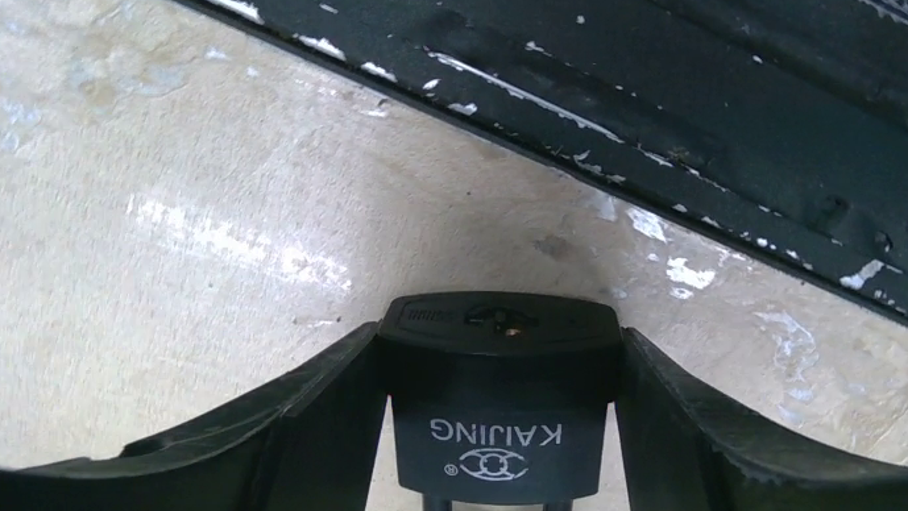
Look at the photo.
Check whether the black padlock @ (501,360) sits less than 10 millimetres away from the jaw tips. no
